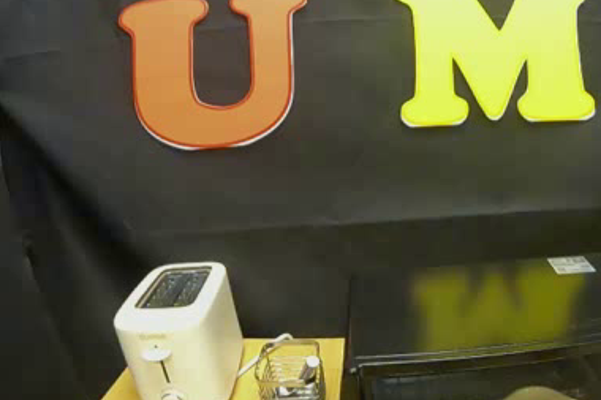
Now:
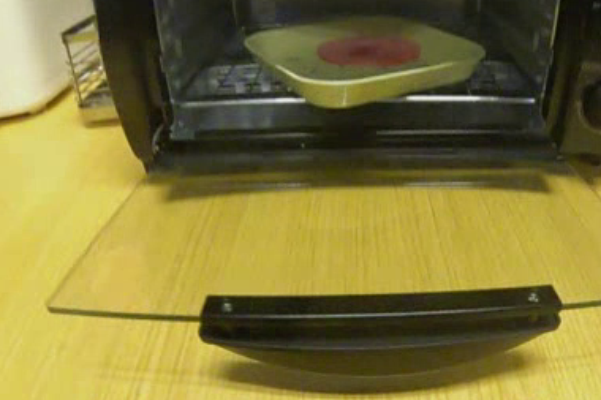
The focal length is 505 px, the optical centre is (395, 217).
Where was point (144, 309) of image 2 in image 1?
out of view
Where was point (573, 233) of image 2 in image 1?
out of view
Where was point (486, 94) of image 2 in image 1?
out of view
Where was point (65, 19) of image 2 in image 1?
[221, 321]
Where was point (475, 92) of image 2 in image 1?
out of view
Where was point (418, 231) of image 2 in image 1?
out of view
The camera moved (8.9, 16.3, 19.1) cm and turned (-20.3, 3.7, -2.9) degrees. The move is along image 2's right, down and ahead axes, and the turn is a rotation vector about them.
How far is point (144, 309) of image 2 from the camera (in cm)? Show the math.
In image 1: out of view, so can't triangulate
Depth ≈ 22.0 cm
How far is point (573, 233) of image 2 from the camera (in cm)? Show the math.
In image 1: out of view, so can't triangulate
Depth ≈ 27.3 cm
